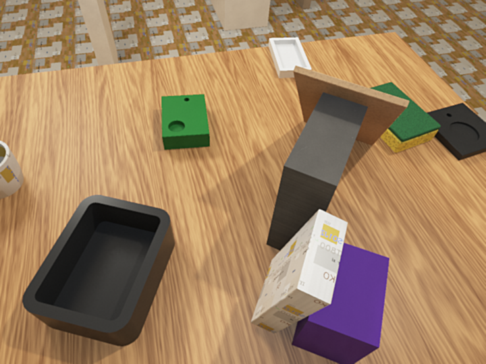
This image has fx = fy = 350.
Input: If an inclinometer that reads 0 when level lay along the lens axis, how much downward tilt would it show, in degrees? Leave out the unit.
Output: 52
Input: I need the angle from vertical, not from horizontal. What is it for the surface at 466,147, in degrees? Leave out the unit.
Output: 90
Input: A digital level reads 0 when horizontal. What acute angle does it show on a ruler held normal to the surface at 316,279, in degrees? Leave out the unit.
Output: 77
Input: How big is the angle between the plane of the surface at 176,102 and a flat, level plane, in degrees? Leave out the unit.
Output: 0
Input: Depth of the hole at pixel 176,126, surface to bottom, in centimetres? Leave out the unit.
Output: 0.6
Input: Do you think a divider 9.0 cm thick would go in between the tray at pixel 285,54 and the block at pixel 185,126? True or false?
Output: true
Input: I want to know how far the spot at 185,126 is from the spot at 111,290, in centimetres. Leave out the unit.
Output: 20.8
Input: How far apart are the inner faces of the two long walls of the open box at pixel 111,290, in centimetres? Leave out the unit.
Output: 7.2
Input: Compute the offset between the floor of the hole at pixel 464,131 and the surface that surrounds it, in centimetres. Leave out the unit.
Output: 0.3
